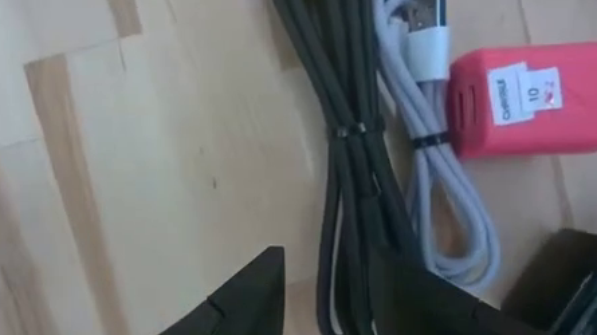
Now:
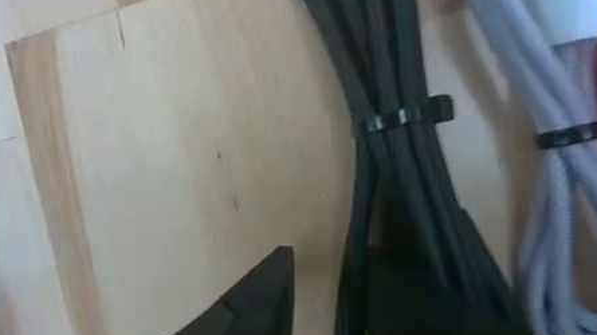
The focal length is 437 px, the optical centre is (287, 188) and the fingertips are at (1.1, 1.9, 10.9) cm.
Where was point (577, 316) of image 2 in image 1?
[435, 259]
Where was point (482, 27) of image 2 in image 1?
[379, 67]
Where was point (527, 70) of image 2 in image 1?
[403, 97]
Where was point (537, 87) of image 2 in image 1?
[409, 109]
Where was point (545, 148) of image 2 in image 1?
[415, 148]
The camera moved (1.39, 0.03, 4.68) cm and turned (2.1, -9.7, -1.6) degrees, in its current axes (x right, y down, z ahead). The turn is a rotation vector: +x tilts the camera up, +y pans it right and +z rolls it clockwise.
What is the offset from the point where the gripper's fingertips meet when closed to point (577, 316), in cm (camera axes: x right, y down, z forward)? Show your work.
In image 1: (435, 259)
Lens distortion: small
Corrected for the turn = (435, 259) rotated by (-2.1, 9.7, 1.6) degrees = (522, 287)
Shift in x = 522 - 577 = -55 px
Pixels from centre = 522 - 287 = 235 px
Depth = (focal length * move right - pixels from centre * move ahead) / shift = (437 * 1.39 - 235 * 4.68) / (-55) = (607.43 - 1099.8) / (-55) = -492.37 / (-55) = 9.0 cm
Right of the camera = (x - centre x) * depth / focal length = (577 - 287) * 9.0 / 437 = 6.0 cm
Down from the camera = (y - centre y) * depth / focal length = (316 - 188) * 9.0 / 437 = 2.6 cm
From the fingertips = (right, down, depth) - fingertips = (6.0, 2.6, 9.0) - (1.1, 1.9, 10.9) = (4.9, 0.7, -1.9) cm
Between the fingers? maybe
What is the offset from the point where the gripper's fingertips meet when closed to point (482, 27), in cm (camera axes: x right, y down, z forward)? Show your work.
In image 1: (379, 67)
Lens distortion: small
Corrected for the turn = (379, 67) rotated by (-2.1, 9.7, 1.6) degrees = (462, 82)
Shift in y = 82 - 27 = 55 px
Pixels from centre = 82 - 188 = -106 px
Depth = (focal length * move down - pixels from centre * move ahead) / shift = (437 * 0.03 - (-106) * 4.68) / 55 = (13.11 - (-496.08)) / 55 = 509.19 / 55 = 9.3 cm
Right of the camera = (x - centre x) * depth / focal length = (482 - 287) * 9.3 / 437 = 4.1 cm
Down from the camera = (y - centre y) * depth / focal length = (27 - 188) * 9.3 / 437 = -3.4 cm
From the fingertips = (right, down, depth) - fingertips = (4.1, -3.4, 9.3) - (1.1, 1.9, 10.9) = (3.0, -5.3, -1.6) cm
Between the fingers? no
